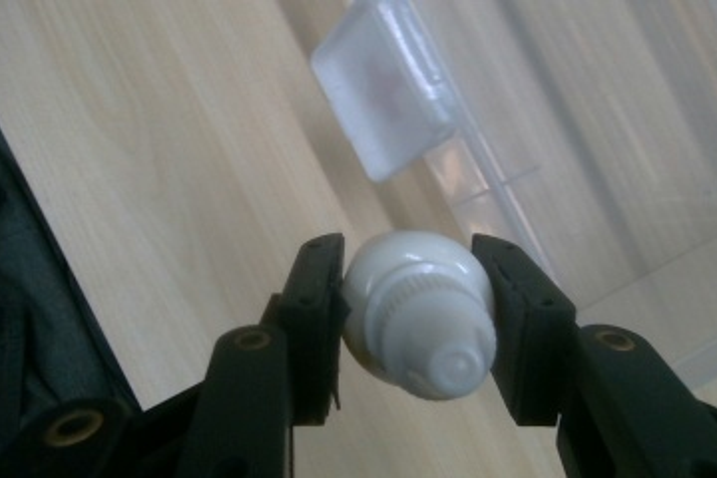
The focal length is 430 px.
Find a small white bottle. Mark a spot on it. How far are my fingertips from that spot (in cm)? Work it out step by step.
Where the fingertips would meet: pixel (400, 264), depth: about 11.2 cm
Small white bottle: pixel (421, 309), depth: about 7.2 cm
Ahead = object depth - fingertip depth = 7.2 - 11.2 = -4.0 cm
Right of the fingertips: about 0.0 cm
Down from the fingertips: about 0.5 cm
Straight-line distance = sqrt(ahead^2 + right^2 + down^2) = sqrt((-4.0)^2 + 0.0^2 + 0.5^2) = 4.0 cm
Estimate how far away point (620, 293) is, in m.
0.264
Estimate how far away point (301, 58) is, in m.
0.255
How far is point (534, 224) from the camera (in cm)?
26.1
